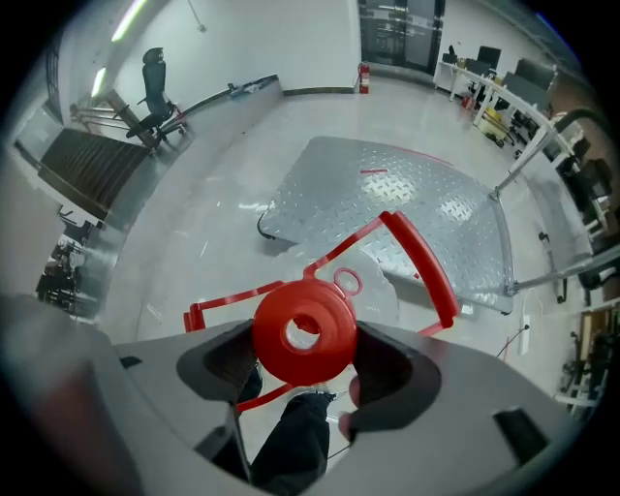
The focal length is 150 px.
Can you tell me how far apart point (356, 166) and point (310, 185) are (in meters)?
0.22

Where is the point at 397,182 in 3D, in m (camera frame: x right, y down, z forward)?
(0.349, -0.267, 0.488)

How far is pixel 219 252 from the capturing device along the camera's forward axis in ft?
2.39

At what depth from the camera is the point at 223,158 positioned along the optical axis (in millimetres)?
1094

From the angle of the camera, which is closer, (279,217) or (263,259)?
(279,217)

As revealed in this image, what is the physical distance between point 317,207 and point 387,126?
118.1 centimetres

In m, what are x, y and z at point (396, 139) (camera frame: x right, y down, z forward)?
(0.673, -0.853, 0.851)

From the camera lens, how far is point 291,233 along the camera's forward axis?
500 millimetres

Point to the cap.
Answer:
(303, 330)

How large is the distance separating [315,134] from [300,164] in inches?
25.79

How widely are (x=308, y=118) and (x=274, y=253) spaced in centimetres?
137.8

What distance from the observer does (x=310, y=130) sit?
3.365 ft

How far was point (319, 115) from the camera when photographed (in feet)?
3.70

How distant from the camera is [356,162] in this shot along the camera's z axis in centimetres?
56.4

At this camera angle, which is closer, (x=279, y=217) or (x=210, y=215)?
(x=279, y=217)

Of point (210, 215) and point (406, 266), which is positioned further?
point (210, 215)

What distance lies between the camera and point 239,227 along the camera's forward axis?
0.76 meters

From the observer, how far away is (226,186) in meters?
0.92

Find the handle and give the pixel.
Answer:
(423, 260)
